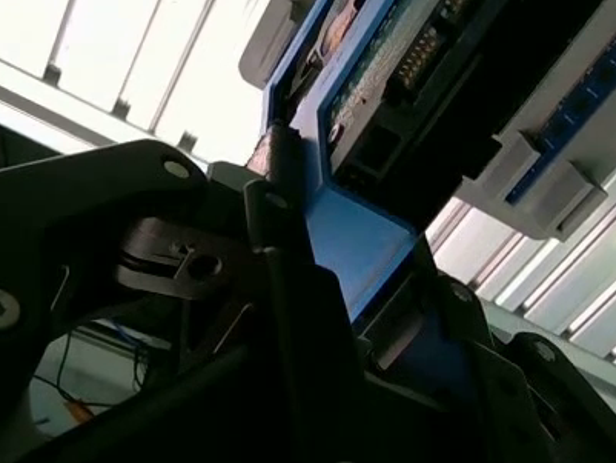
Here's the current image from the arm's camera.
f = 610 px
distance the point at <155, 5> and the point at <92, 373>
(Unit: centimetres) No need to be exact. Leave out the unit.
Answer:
121
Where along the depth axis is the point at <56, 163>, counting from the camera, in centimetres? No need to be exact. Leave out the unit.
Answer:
10
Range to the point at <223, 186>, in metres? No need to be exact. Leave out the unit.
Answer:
0.12
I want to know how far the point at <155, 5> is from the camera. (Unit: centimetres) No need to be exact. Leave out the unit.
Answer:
30
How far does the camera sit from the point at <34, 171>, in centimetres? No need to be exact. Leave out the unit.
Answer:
9
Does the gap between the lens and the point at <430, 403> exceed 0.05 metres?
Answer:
Yes
